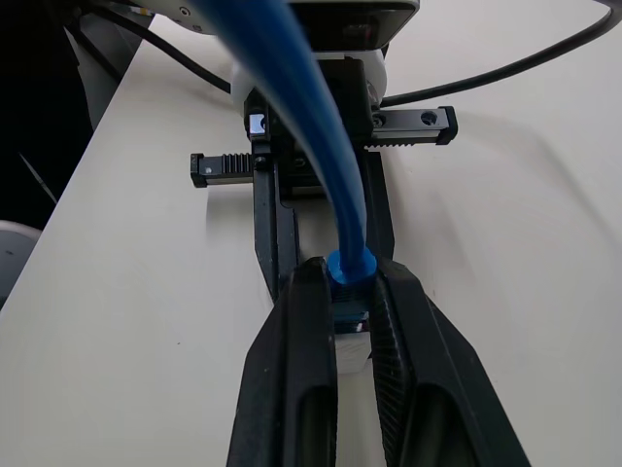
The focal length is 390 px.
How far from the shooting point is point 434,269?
174mm

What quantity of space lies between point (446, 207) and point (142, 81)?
198 mm

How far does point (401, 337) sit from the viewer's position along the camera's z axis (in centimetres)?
6.6

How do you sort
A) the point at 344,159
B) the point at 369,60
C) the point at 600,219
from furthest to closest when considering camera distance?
the point at 600,219 → the point at 369,60 → the point at 344,159

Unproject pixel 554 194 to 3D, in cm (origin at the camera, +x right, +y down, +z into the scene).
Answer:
(13.2, -2.1, 20.2)

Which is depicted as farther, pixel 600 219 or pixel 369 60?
pixel 600 219

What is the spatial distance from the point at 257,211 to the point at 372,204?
0.131 ft

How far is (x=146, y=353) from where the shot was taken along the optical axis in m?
0.152

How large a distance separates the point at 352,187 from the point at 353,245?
17mm

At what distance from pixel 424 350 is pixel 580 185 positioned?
19.9 cm

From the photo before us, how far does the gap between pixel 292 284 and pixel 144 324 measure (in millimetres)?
107

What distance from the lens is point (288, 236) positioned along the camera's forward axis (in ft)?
0.423

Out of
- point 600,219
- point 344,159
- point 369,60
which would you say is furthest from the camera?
point 600,219

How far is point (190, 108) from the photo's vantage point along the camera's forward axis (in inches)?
9.09

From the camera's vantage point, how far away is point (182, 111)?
0.754 feet

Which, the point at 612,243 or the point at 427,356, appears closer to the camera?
the point at 427,356

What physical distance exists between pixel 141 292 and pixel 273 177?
0.268 feet

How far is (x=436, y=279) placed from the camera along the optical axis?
17.1 cm

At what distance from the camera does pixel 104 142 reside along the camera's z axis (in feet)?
0.703

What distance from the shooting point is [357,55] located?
0.137 metres

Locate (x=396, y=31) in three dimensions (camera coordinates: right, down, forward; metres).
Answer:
(0.029, -0.064, 0.121)

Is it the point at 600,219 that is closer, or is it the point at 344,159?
the point at 344,159

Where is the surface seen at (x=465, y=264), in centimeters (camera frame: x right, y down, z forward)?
(7.3, 1.4, 17.6)
